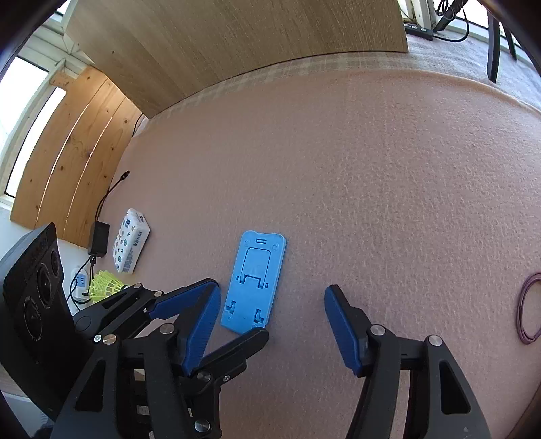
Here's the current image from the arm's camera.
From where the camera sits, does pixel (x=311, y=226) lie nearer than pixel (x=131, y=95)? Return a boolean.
true

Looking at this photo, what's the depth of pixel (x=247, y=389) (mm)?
127 millimeters, roughly.

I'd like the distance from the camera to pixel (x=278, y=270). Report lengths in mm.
137 millimeters.

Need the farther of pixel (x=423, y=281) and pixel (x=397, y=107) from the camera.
Pixel (x=397, y=107) is further away.

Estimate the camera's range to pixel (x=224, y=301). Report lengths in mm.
Roughly 156 millimeters.

